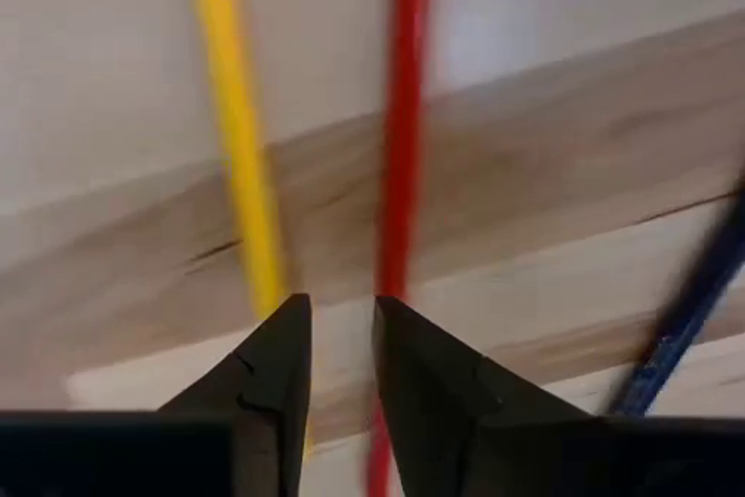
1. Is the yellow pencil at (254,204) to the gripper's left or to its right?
left
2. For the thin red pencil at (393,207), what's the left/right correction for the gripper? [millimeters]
10mm to the right
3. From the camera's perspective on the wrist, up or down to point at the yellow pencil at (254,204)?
up
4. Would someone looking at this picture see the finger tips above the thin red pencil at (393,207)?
no
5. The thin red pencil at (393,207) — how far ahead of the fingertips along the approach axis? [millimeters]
8mm
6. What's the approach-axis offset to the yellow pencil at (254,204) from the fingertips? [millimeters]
5mm
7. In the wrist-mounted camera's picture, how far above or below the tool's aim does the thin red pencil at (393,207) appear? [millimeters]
24mm up
